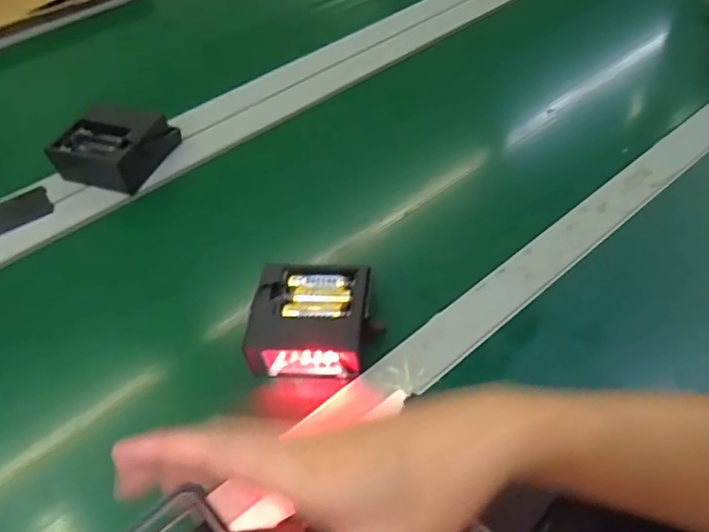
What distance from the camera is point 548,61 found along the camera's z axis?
1.582 m

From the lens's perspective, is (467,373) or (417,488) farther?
(467,373)

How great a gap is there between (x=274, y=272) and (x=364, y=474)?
255mm

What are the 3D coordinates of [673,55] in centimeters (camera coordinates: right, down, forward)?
(73.8, -48.7, 127.4)

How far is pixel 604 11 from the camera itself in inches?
53.74

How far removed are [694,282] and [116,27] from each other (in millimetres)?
949

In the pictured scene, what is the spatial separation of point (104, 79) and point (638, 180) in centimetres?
88.6

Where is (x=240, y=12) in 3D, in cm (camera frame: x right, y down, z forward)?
(-19.7, -44.3, 103.5)

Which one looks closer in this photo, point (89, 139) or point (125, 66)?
point (89, 139)

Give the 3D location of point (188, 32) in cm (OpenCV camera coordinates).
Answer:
(-28.5, -40.7, 103.8)

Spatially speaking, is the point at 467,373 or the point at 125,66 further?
the point at 125,66

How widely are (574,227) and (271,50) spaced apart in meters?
0.767

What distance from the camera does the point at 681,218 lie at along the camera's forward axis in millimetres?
533

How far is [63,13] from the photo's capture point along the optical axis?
0.808m

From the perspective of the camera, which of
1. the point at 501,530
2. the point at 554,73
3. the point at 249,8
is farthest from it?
the point at 554,73

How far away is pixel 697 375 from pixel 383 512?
0.312m

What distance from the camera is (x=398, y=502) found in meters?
0.237

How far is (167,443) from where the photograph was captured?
0.249 meters

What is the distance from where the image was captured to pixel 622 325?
0.445m

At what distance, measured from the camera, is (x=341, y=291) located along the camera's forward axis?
1.514 feet

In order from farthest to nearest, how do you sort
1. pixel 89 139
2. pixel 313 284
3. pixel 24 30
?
pixel 24 30 > pixel 89 139 > pixel 313 284

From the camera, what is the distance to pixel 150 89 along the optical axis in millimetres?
1068

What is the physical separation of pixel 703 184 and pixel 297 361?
0.433m
